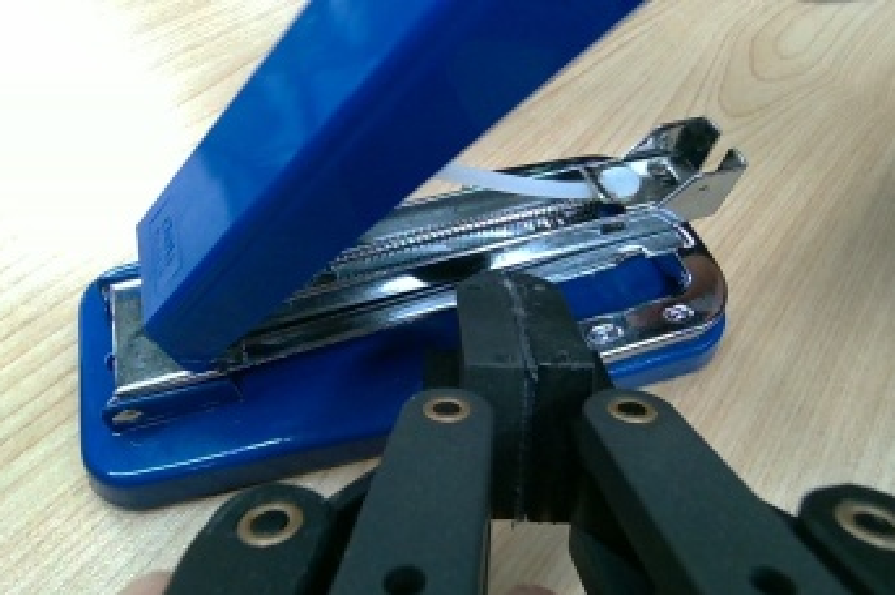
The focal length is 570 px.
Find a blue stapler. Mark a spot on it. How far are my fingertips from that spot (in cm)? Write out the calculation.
Where the fingertips would meet: pixel (497, 323), depth ≈ 11.2 cm
Blue stapler: pixel (259, 335), depth ≈ 9.9 cm
Forward = object depth - fingertip depth = 9.9 - 11.2 = -1.3 cm
Right of the fingertips ≈ -4.2 cm
Down from the fingertips ≈ 0.2 cm
Distance = √(forward² + right² + down²) = √((-1.3)² + (-4.2)² + 0.2²) = 4.4 cm
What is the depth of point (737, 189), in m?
0.167
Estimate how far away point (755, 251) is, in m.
0.153
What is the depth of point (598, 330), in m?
0.113
